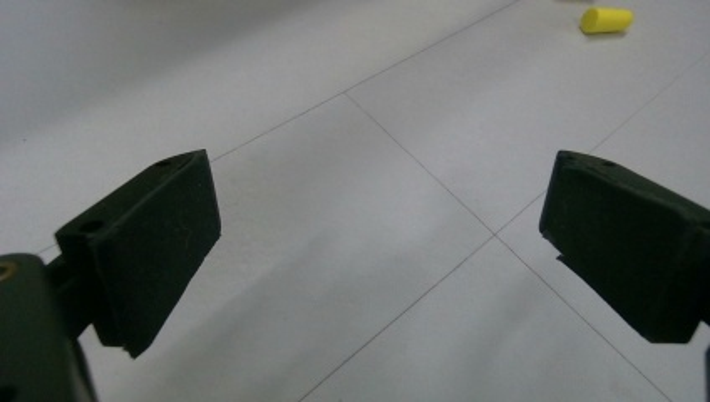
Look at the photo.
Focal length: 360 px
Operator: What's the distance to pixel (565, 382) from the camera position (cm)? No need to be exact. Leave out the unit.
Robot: 11
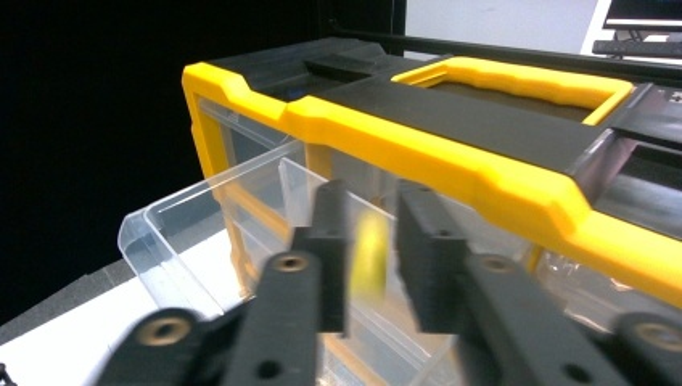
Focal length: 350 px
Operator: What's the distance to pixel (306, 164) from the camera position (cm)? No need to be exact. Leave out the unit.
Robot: 19
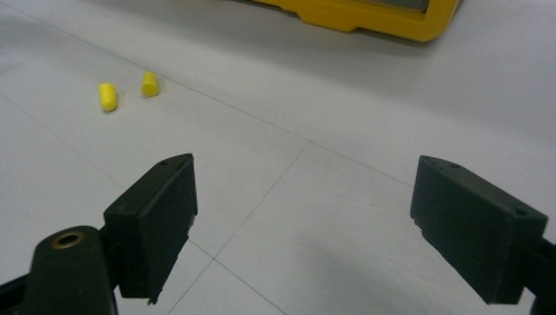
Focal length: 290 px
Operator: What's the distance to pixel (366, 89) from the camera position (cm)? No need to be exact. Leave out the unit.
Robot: 22
